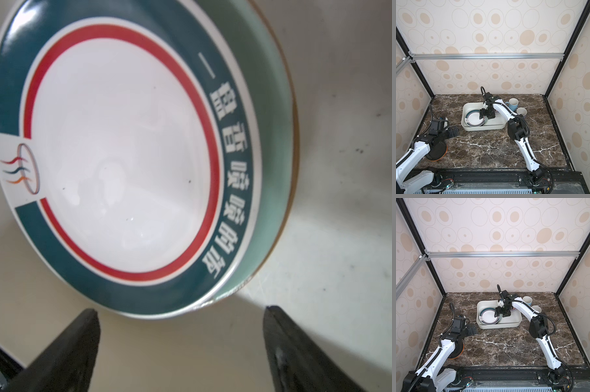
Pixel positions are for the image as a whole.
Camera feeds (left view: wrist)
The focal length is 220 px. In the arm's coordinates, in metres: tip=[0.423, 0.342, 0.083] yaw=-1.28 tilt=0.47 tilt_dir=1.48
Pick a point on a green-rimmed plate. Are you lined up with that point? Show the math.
Green-rimmed plate: pixel (120, 150)
Spot straight below the gripper: (202, 279)
Offset right in the picture ≈ -0.057 m
Offset up in the picture ≈ 0.061 m
Picture right, in the arm's axes = (cos(yaw), sin(yaw)) = (cos(-1.28), sin(-1.28)) = (0.287, -0.958)
Picture up, in the arm's axes = (-sin(yaw), cos(yaw)) = (0.958, 0.287)
Move = offset right * picture right + offset up * picture up = -0.057 * (0.287, -0.958) + 0.061 * (0.958, 0.287) = (0.042, 0.072) m
Goal = tip + move = (0.423, 0.342) + (0.042, 0.072) = (0.465, 0.414) m
Length of the move = sqrt(0.042^2 + 0.072^2) = 0.083 m
Lined up (within 0.02 m)? 0.083 >= 0.02, so no
